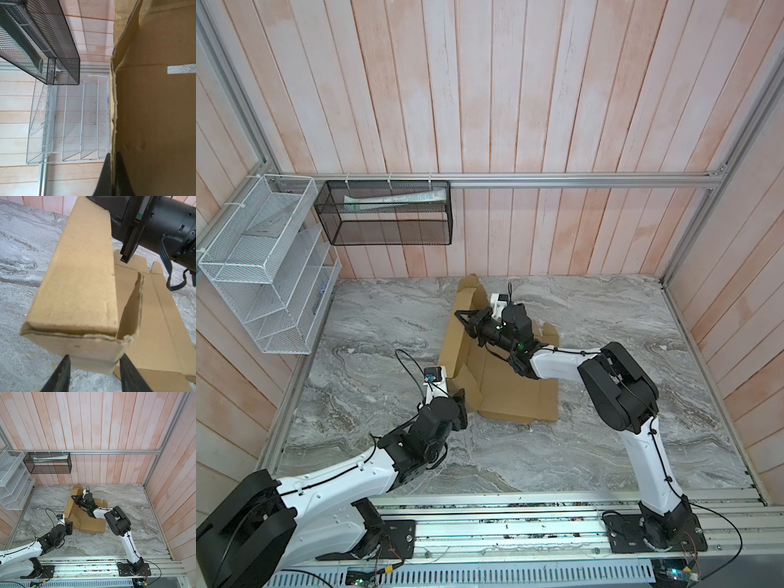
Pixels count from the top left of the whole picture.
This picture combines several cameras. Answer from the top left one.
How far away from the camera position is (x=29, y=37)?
31.4cm

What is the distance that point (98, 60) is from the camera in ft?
1.817

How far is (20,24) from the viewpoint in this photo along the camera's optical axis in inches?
11.08

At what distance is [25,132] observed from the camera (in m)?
0.593

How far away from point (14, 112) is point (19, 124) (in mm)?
62

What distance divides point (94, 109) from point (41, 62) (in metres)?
0.304

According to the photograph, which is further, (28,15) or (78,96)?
(78,96)

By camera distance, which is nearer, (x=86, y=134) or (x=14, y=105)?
(x=86, y=134)

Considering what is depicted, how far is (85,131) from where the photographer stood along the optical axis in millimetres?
564

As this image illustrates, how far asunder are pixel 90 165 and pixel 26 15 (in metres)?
0.586

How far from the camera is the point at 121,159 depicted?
0.081m

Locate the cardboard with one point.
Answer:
[184,118]

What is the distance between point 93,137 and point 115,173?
20.10 inches

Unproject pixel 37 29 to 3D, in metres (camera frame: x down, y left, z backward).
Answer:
(-0.094, 0.085, -0.171)

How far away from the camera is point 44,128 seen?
1.718ft

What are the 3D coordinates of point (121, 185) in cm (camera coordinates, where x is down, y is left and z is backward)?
(4.6, -1.4, -6.1)

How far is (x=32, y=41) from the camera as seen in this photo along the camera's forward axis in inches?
13.07

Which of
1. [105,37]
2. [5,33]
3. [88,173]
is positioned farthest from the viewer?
[88,173]
